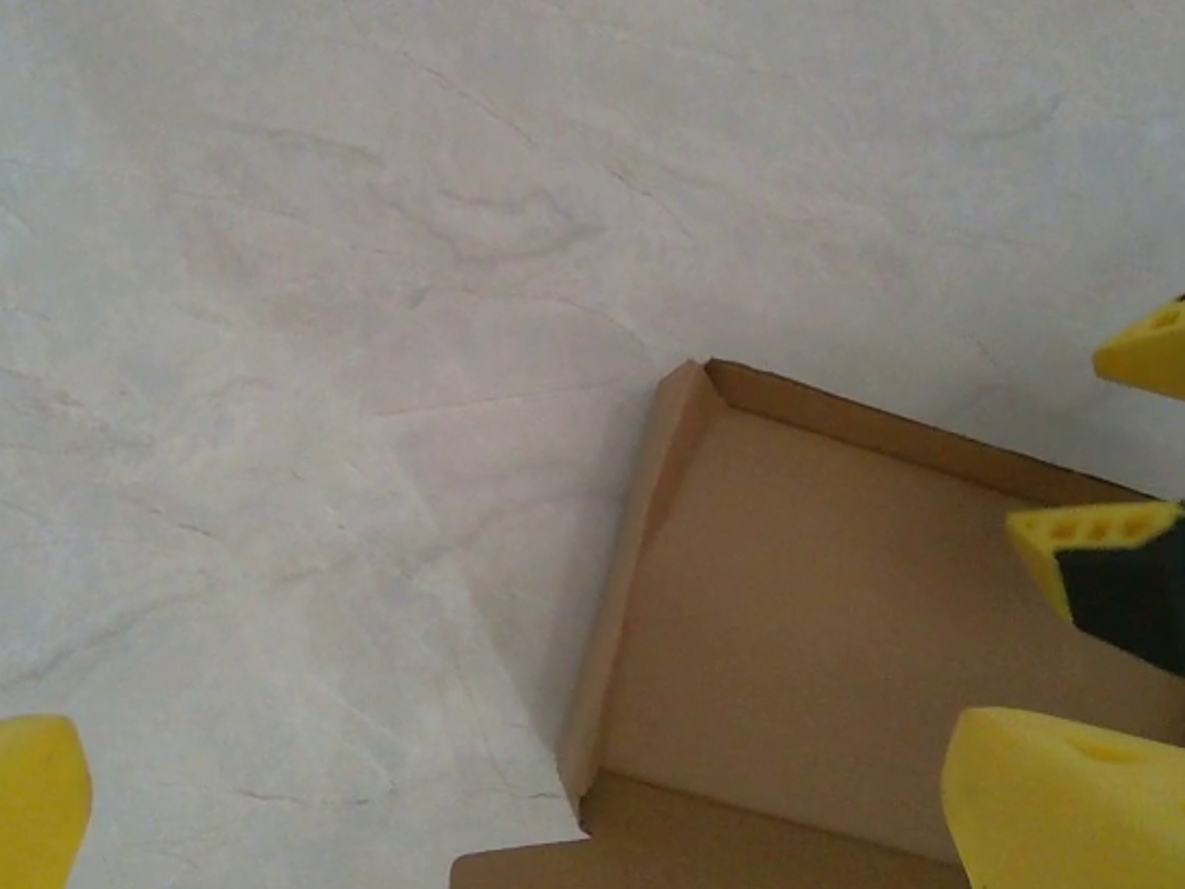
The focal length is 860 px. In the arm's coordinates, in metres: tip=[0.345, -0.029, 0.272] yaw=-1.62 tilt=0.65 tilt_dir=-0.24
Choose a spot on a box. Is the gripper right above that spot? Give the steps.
Box: pixel (820, 594)
Spot straight below the gripper: (417, 637)
Gap right in the picture ≈ 0.170 m
Gap up in the picture ≈ 0.015 m
Picture right, in the arm's axes = (cos(yaw), sin(yaw)) = (cos(-1.62), sin(-1.62)) = (-0.049, -0.999)
Picture up, in the arm's axes = (-sin(yaw), cos(yaw)) = (0.999, -0.049)
Move = gap right × picture right + gap up × picture up = 0.170 × (-0.049, -0.999) + 0.015 × (0.999, -0.049) = (0.007, -0.171) m
Goal = tip + move = (0.345, -0.029) + (0.007, -0.171) = (0.352, -0.200) m
Length of the move = √(0.007² + (-0.171)²) = 0.171 m
Lined up (within 0.02 m)? 0.171 ≥ 0.02, so no
